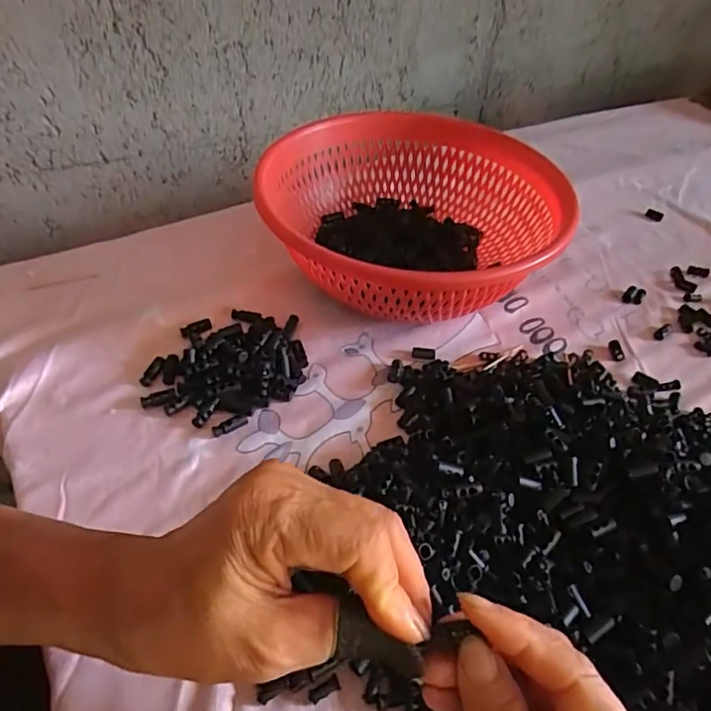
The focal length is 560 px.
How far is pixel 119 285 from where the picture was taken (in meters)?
0.49

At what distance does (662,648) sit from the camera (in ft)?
0.93

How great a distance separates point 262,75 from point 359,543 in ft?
2.35

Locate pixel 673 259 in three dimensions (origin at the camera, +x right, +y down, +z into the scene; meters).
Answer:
(0.318, -0.095, 0.558)

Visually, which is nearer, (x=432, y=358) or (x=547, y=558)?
(x=547, y=558)

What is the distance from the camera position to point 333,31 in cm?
75.7

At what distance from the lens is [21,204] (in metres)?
0.72

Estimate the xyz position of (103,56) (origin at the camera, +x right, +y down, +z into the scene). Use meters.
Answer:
(-0.293, -0.347, 0.649)

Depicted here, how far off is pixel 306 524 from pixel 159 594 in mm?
61

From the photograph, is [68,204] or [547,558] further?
[68,204]

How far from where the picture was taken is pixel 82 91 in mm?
665

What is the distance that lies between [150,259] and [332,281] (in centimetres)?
20.5

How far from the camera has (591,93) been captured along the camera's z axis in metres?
1.05

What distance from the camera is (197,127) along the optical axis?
2.468 feet

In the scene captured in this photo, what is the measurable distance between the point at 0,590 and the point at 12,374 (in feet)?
0.73

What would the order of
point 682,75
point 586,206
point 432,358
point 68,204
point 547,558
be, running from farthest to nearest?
point 682,75 > point 68,204 > point 586,206 > point 432,358 > point 547,558

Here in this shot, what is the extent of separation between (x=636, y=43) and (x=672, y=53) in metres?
0.10

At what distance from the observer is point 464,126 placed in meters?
0.53

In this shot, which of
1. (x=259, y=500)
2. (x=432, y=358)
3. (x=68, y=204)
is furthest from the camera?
(x=68, y=204)

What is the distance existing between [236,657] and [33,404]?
27.9 centimetres

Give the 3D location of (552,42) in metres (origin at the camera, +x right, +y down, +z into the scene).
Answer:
(0.329, -0.525, 0.938)

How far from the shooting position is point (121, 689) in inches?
11.04

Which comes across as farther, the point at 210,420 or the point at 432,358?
the point at 432,358
